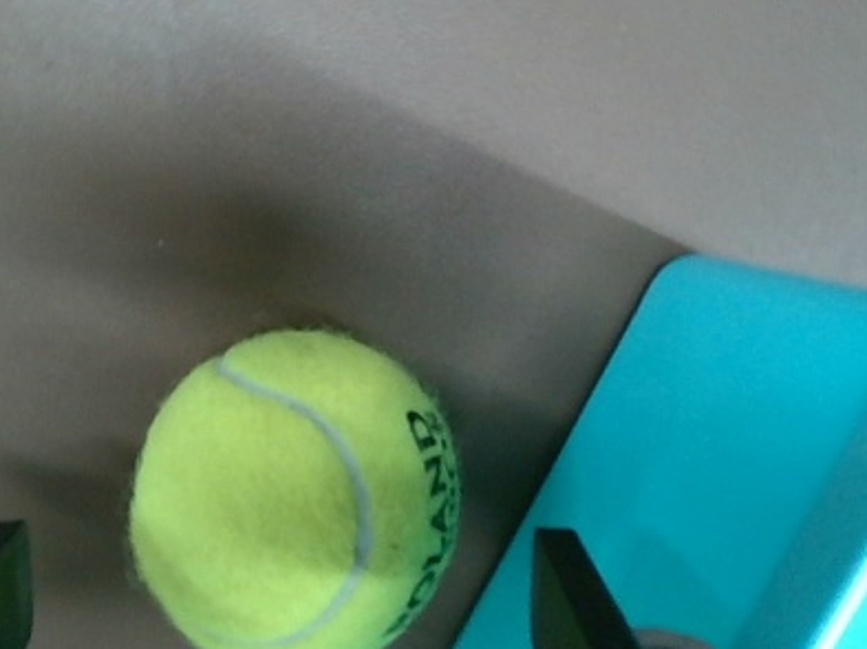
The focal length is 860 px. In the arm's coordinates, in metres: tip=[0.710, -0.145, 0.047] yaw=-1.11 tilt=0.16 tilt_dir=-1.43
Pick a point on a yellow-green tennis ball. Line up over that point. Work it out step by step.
Yellow-green tennis ball: pixel (292, 515)
Spot straight below the gripper: (288, 548)
Error right in the picture ≈ 0.000 m
Error up in the picture ≈ 0.015 m
Picture right, in the arm's axes = (cos(yaw), sin(yaw)) = (cos(-1.11), sin(-1.11)) = (0.445, -0.896)
Picture up, in the arm's axes = (-sin(yaw), cos(yaw)) = (0.896, 0.445)
Move = error right × picture right + error up × picture up = 0.000 × (0.445, -0.896) + 0.015 × (0.896, 0.445) = (0.013, 0.007) m
Target = tip + move = (0.710, -0.145) + (0.013, 0.007) = (0.723, -0.138) m
Distance to move = √(0.013² + 0.007²) = 0.015 m
Lined up before the move (within 0.02 m)? 0.015 < 0.02, so yes
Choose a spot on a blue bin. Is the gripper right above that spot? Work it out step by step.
Blue bin: pixel (797, 477)
Spot straight below the gripper: (288, 548)
Error right in the picture ≈ 0.081 m
Error up in the picture ≈ 0.022 m
Picture right, in the arm's axes = (cos(yaw), sin(yaw)) = (cos(-1.11), sin(-1.11)) = (0.445, -0.896)
Picture up, in the arm's axes = (-sin(yaw), cos(yaw)) = (0.896, 0.445)
Move = error right × picture right + error up × picture up = 0.081 × (0.445, -0.896) + 0.022 × (0.896, 0.445) = (0.056, -0.063) m
Target = tip + move = (0.710, -0.145) + (0.056, -0.063) = (0.766, -0.208) m
Distance to move = √(0.056² + (-0.063)²) = 0.084 m
Lined up (within 0.02 m)? 0.084 ≥ 0.02, so no
